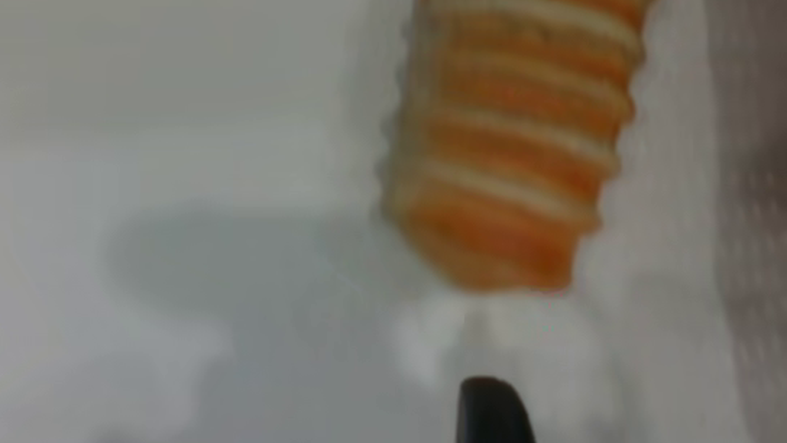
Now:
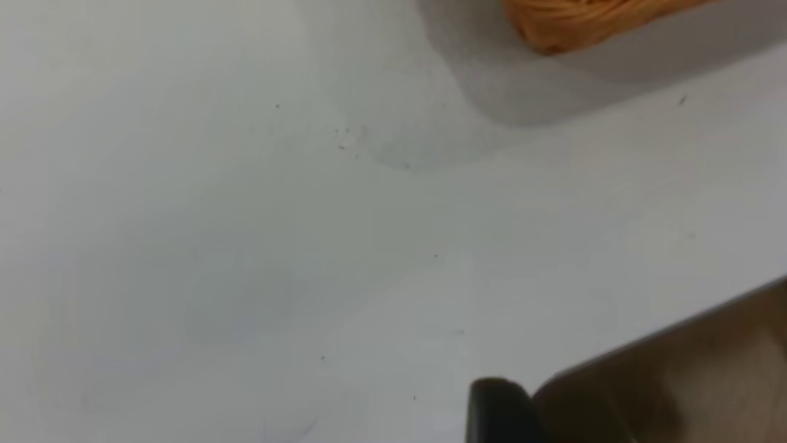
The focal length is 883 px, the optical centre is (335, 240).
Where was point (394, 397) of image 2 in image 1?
out of view
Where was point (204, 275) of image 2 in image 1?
out of view
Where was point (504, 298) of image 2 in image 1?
out of view
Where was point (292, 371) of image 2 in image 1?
out of view
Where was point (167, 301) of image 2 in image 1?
out of view
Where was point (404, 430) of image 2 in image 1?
out of view
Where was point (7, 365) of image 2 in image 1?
out of view
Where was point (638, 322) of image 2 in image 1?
out of view
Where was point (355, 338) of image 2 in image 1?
out of view
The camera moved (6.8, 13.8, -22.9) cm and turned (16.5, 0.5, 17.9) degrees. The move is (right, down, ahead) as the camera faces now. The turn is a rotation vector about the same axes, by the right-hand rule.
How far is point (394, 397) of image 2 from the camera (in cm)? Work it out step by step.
Match in image 1: out of view, so can't triangulate
Depth ≈ 39.3 cm
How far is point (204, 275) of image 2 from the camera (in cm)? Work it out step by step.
Match in image 1: out of view, so can't triangulate
Depth ≈ 41.9 cm
